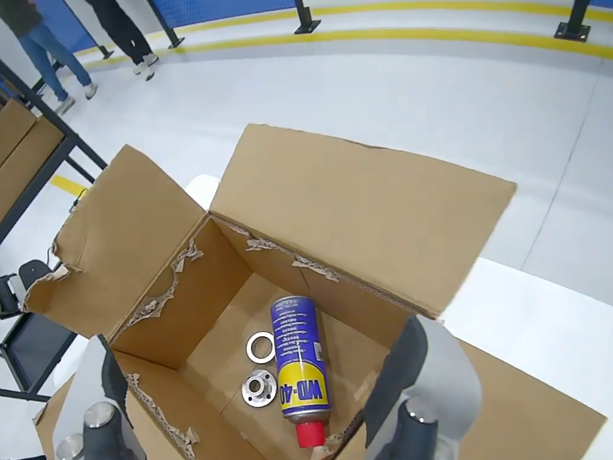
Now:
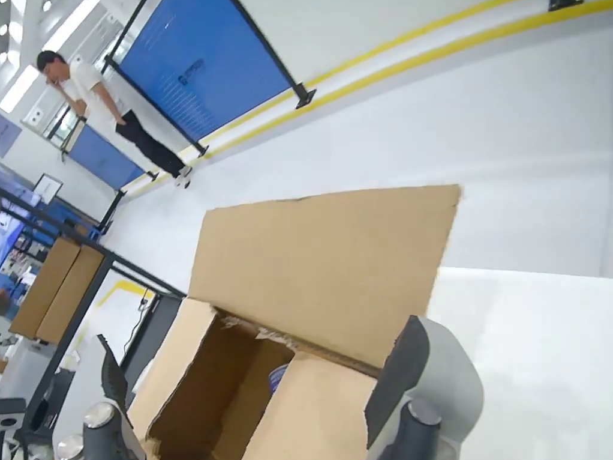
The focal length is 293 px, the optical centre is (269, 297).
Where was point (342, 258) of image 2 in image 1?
[404, 214]
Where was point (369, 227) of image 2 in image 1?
[437, 195]
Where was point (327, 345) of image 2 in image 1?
[374, 283]
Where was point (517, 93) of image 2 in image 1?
[501, 104]
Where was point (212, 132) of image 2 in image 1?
[192, 24]
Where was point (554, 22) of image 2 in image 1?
[554, 50]
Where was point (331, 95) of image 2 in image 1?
[337, 34]
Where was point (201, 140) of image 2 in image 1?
[176, 29]
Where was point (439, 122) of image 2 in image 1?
[428, 105]
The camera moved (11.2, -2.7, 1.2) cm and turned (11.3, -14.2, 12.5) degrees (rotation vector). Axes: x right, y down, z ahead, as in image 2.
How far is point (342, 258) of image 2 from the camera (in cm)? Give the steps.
In image 1: (404, 214)
Lens distortion: small
With the camera's turn undone = (404, 214) rotated by (-11.3, 14.2, -12.5) degrees = (477, 228)
Shift in x = 477 − 342 = 135 px
Pixels from centre = 477 − 269 = 208 px
Depth = (focal length × move right − pixels from centre × move ahead) / shift = (293 × 11.2 − 208 × 1.2) / 135 = (3281.6 − 249.6) / 135 = 3032 / 135 = 22.5 cm
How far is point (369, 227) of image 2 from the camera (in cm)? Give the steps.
In image 1: (437, 195)
Lens distortion: small
With the camera's turn undone = (437, 195) rotated by (-11.3, 14.2, -12.5) degrees = (510, 198)
Shift in x = 510 − 369 = 141 px
Pixels from centre = 510 − 269 = 241 px
Depth = (focal length × move right − pixels from centre × move ahead) / shift = (293 × 11.2 − 241 × 1.2) / 141 = (3281.6 − 289.2) / 141 = 2992.4 / 141 = 21.2 cm
